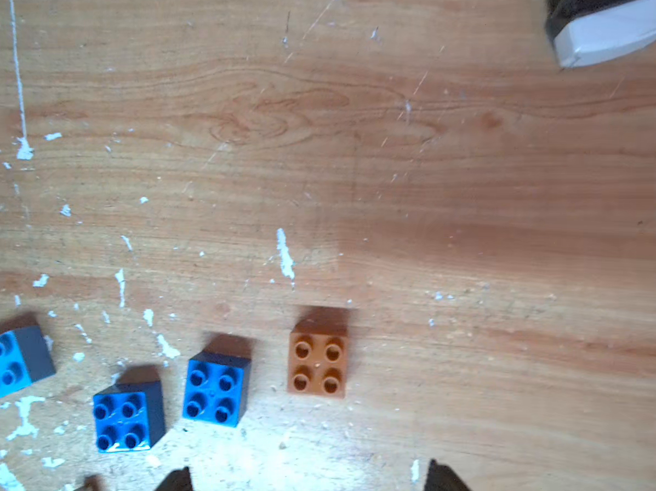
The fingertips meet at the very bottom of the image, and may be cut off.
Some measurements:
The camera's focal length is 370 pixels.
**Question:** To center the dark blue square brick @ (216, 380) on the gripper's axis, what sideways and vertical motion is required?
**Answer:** 5.2 centimetres to the left and 4.9 centimetres down

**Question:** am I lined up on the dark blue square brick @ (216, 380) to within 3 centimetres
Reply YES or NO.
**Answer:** NO

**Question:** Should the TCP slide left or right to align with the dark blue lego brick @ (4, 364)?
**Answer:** left

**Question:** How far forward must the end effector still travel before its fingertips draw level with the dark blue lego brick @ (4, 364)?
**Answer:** 10.6 centimetres

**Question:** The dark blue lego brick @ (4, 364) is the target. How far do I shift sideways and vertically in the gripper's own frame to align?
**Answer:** 17.8 centimetres to the left and 5.0 centimetres down

